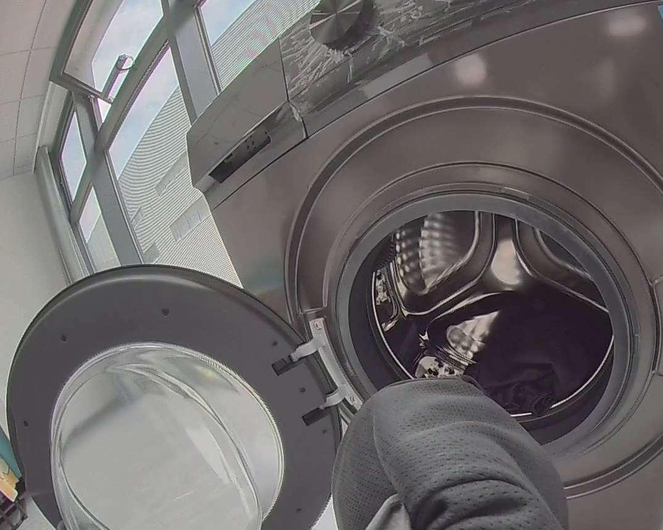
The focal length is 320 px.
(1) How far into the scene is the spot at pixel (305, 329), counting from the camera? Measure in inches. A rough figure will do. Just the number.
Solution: 17
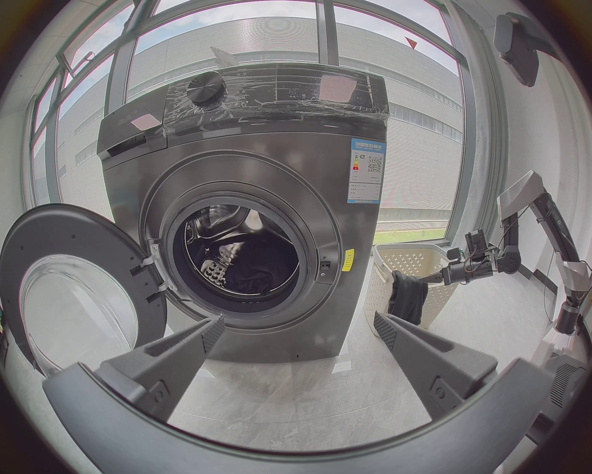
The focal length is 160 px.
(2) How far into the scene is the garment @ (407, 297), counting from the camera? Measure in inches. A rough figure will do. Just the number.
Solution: 17
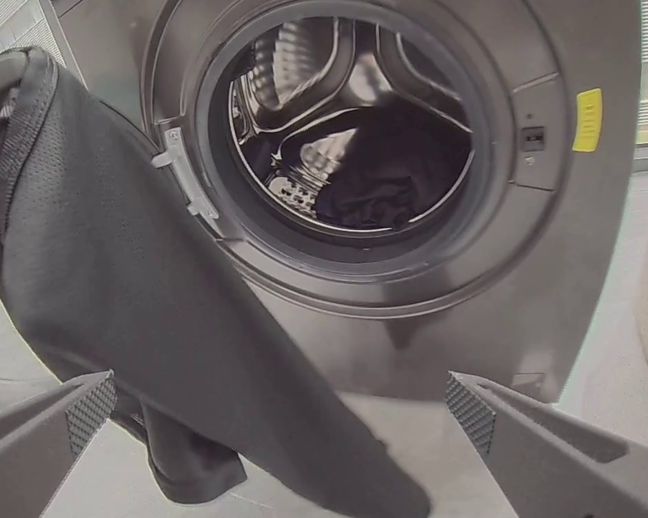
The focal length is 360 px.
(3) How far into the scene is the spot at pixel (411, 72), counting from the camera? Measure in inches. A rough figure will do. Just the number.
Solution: 20
